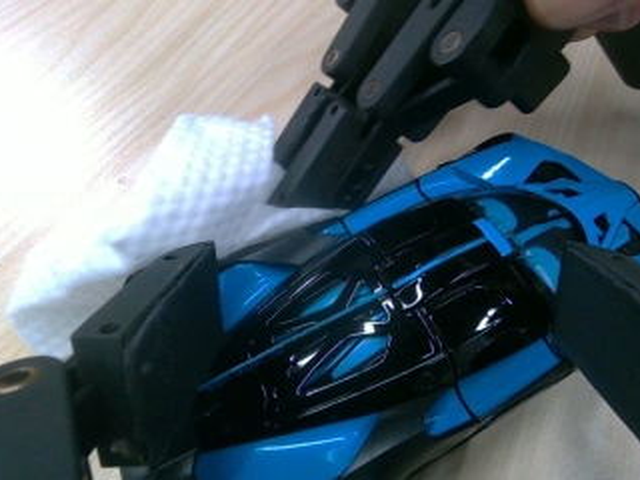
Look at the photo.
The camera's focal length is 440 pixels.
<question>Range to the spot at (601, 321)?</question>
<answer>Approximately 74 millimetres</answer>
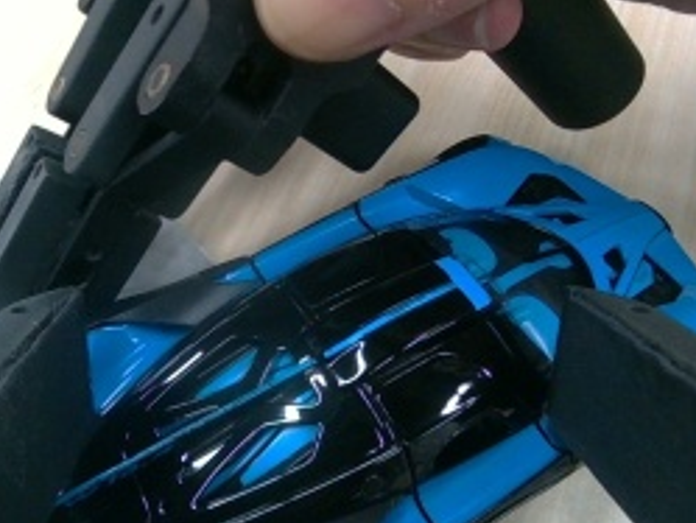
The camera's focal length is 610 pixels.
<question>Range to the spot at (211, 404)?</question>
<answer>Approximately 93 millimetres</answer>
